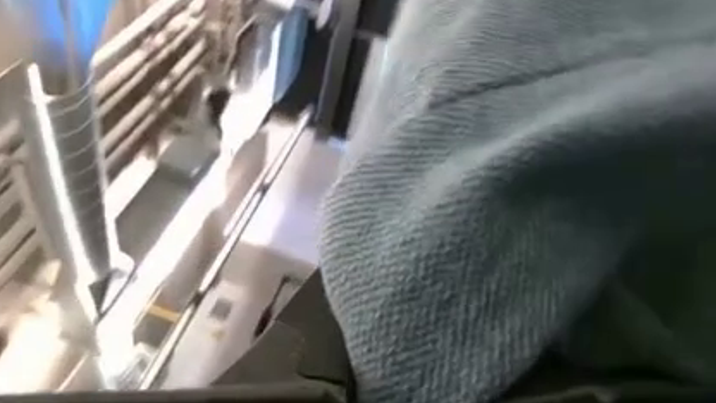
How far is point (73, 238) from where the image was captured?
270.9cm

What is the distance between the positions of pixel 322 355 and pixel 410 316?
0.037ft

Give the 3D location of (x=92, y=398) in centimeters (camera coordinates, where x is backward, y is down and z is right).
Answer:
(-3.4, 1.2, -1.7)

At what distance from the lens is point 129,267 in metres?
3.351

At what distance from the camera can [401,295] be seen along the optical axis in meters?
0.068

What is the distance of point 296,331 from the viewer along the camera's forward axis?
72mm

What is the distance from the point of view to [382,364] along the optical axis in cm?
6.6

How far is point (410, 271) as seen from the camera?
69 millimetres

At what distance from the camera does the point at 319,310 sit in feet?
0.256

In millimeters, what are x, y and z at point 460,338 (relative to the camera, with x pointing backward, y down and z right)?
(-69, 16, 12)

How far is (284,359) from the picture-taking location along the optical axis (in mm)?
65

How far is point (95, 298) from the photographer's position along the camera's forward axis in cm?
323.1

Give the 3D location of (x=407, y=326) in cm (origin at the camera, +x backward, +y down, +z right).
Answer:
(-6.7, 1.5, 0.6)
